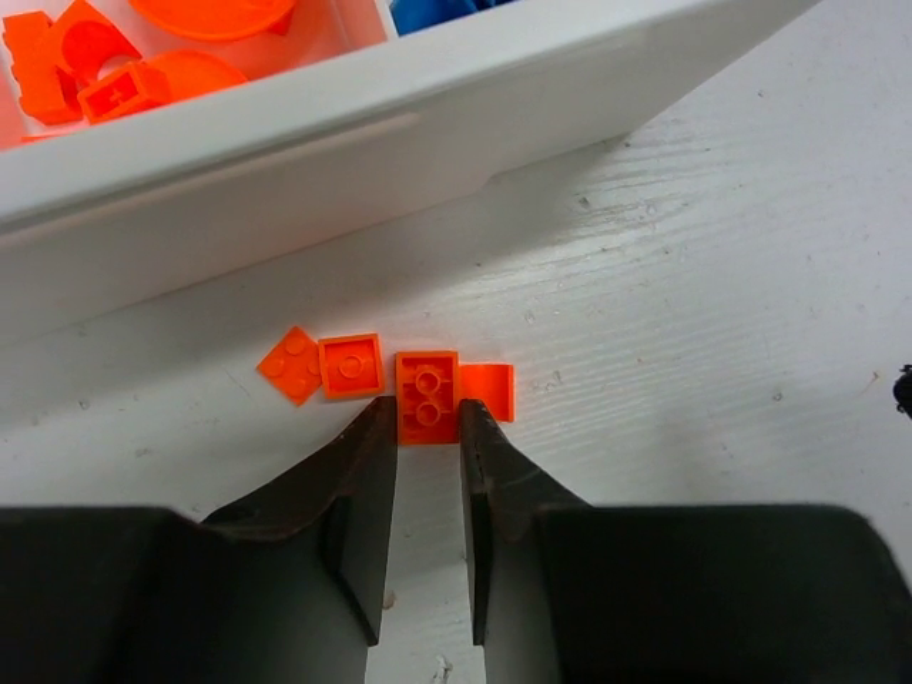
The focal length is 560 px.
Provide the 3D position vector of the smooth orange tile in the camera's frame, axes x right, y up, z forward, in inches.
(0.3, -0.4, 6.1)
